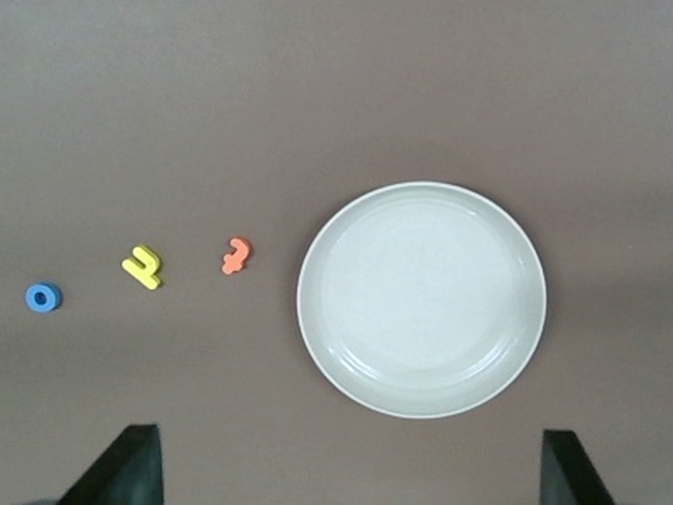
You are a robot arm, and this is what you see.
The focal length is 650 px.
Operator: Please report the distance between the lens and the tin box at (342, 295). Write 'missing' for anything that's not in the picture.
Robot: missing
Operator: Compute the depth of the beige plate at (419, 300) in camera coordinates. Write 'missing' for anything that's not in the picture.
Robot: 535 mm
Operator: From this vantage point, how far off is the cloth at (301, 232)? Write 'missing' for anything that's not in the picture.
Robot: missing
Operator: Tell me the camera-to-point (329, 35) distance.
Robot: 490 mm
